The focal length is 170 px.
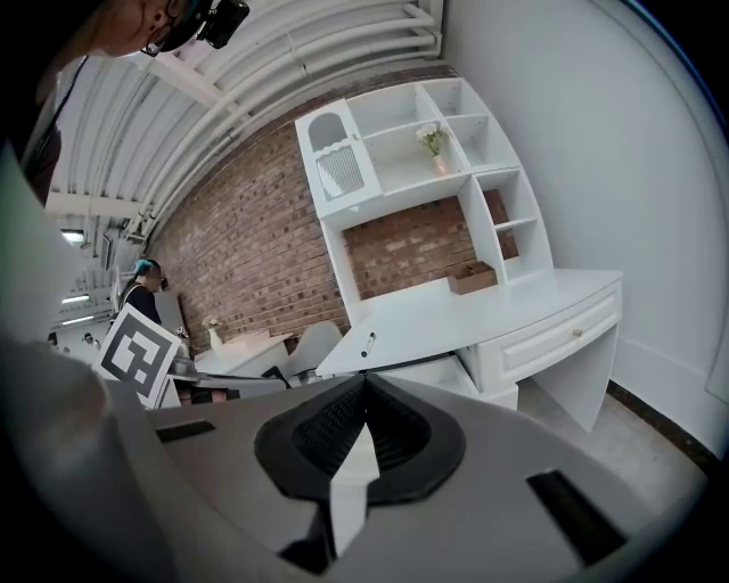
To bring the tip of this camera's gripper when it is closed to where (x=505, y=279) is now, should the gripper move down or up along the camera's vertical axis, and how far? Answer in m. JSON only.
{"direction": "up", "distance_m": 0.094}

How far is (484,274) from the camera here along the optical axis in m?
0.699

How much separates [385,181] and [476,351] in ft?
3.113

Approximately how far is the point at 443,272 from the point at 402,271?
0.799 feet

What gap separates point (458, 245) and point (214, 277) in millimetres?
1987

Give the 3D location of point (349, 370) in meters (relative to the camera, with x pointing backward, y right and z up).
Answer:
(-0.397, -0.043, -0.200)

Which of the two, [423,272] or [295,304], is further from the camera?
[295,304]

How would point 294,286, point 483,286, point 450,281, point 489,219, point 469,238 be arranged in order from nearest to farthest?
point 489,219
point 483,286
point 450,281
point 469,238
point 294,286

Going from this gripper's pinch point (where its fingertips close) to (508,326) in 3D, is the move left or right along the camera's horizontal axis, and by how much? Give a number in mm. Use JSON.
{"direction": "right", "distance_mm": 342}

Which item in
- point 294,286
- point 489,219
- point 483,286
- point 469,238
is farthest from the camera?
point 294,286

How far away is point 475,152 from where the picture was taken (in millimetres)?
776

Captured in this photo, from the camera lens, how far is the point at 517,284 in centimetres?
59.5

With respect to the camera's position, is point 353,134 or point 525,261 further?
point 525,261

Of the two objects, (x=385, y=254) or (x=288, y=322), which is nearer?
(x=385, y=254)

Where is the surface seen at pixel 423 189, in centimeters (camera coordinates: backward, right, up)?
(-70.0, 25.6, 45.3)

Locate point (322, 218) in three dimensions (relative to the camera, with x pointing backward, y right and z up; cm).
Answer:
(-72.6, -19.7, 31.8)

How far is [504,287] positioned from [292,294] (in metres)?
1.225

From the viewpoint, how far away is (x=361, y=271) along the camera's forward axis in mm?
1046

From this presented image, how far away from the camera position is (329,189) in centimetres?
70.4

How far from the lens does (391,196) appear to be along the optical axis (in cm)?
70.1

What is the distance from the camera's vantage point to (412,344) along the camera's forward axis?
417 mm

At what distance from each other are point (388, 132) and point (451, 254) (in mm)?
731

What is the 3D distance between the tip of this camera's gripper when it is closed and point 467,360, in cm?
43.1

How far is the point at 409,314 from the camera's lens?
693 millimetres

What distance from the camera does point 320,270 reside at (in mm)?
1091

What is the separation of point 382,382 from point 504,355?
0.406 m

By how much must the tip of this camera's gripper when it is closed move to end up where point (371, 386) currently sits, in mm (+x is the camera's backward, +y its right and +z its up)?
(12, 10, -6)
